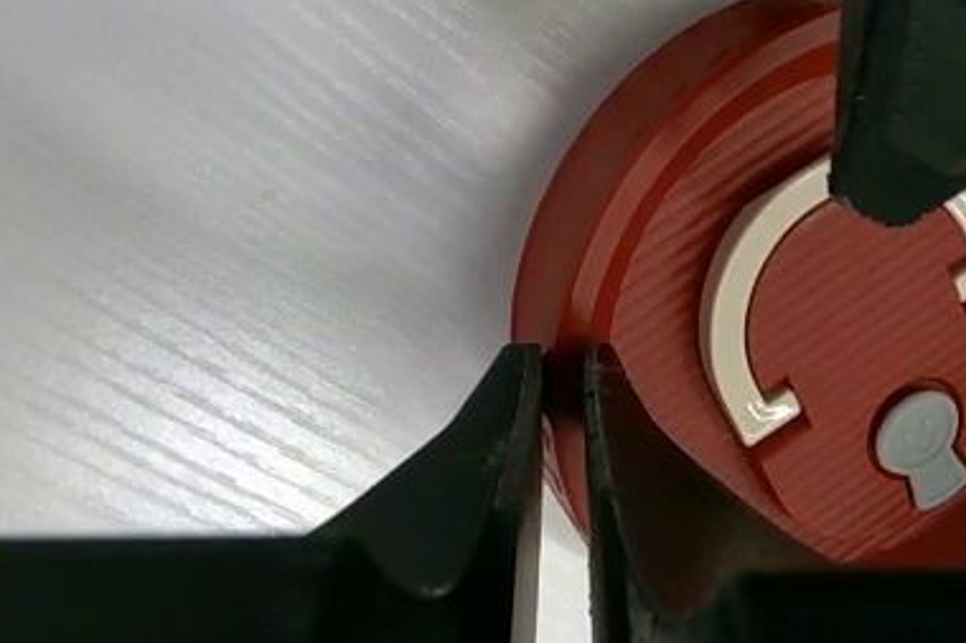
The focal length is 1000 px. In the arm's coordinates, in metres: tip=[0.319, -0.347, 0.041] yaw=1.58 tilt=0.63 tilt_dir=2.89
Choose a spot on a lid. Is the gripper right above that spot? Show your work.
Lid: at (908, 392)
Where the gripper would land: (539, 330)
Error right in the picture ≈ 0.063 m
Error up in the picture ≈ -0.014 m
Picture right, in the arm's axes = (cos(yaw), sin(yaw)) = (cos(1.58), sin(1.58)) = (-0.009, 1.000)
Picture up, in the arm's axes = (-sin(yaw), cos(yaw)) = (-1.000, -0.009)
Move = error right × picture right + error up × picture up = 0.063 × (-0.009, 1.000) + (-0.014) × (-1.000, -0.009) = (0.013, 0.063) m
Goal = tip + move = (0.319, -0.347) + (0.013, 0.063) = (0.332, -0.284) m
Distance to move = √(0.013² + 0.063²) = 0.064 m
Lined up (within 0.02 m)? 0.064 ≥ 0.02, so no
